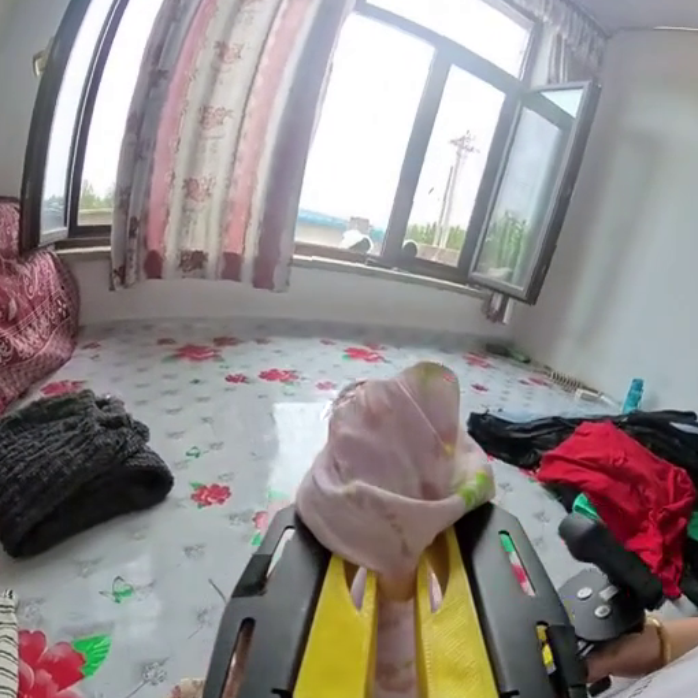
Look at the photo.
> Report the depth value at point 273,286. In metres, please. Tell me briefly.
Somewhere near 1.76 m.
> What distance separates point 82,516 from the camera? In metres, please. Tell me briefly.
About 0.51 m from the camera.
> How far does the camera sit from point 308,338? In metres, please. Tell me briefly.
Roughly 1.82 m.
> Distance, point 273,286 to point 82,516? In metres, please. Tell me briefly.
Roughly 1.35 m.
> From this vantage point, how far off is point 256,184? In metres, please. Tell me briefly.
Point 256,184 sits about 1.64 m away.
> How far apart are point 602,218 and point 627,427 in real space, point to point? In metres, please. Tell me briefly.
It comes to 1.64 m.
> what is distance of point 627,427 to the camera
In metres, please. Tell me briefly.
About 0.86 m.
